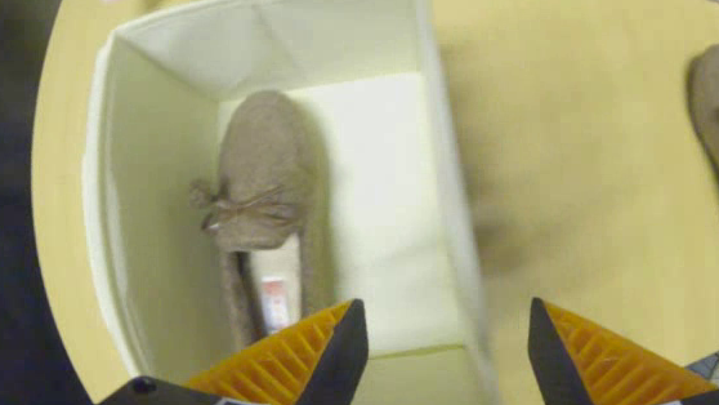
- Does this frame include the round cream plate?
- No
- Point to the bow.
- [250, 221]
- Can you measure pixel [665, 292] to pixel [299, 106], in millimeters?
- 398 millimeters
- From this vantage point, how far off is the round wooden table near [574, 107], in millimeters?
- 338 millimeters
